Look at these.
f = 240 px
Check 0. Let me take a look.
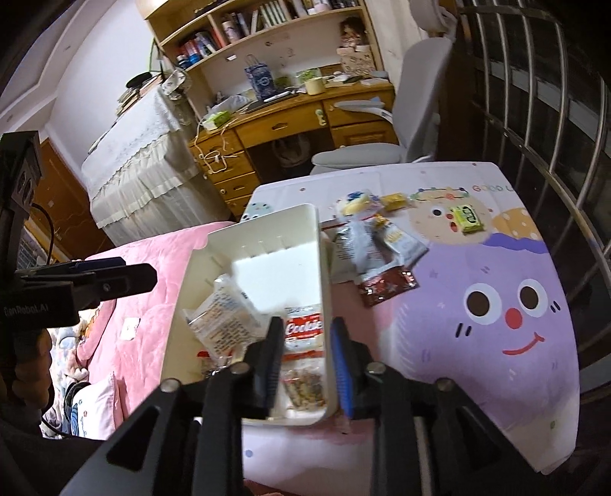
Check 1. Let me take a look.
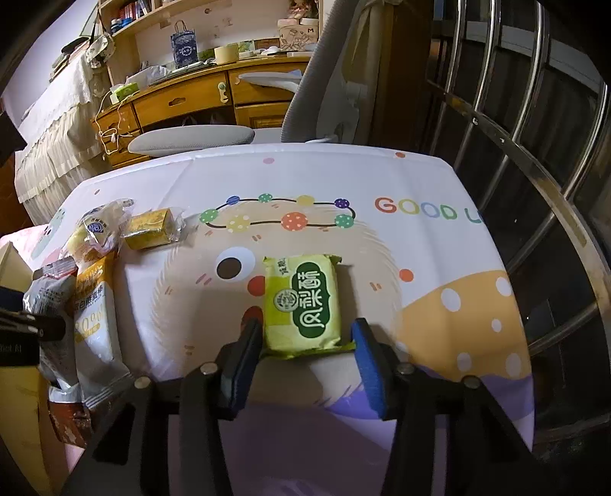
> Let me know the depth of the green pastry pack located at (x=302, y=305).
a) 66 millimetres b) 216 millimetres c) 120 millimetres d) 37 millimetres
c) 120 millimetres
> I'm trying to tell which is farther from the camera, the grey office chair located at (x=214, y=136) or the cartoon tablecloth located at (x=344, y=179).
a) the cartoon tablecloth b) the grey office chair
b) the grey office chair
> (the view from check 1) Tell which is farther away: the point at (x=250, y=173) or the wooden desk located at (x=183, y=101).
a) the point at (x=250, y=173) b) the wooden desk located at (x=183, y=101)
b) the wooden desk located at (x=183, y=101)
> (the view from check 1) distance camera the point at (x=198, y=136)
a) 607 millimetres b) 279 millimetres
b) 279 millimetres
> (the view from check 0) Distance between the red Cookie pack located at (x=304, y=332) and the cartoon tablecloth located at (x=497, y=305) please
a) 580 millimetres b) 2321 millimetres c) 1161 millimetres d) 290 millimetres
d) 290 millimetres
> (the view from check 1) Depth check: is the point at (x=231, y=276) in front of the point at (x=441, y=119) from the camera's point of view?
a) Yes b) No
a) Yes
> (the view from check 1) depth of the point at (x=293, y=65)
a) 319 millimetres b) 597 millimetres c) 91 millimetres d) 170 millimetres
b) 597 millimetres
